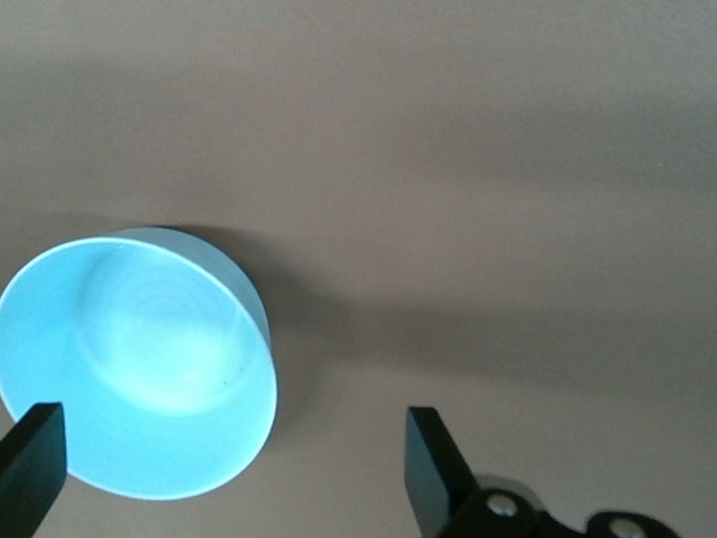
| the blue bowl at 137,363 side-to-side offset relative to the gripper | 56 millimeters left |
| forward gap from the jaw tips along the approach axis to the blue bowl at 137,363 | 112 millimeters |
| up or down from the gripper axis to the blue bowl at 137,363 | down |
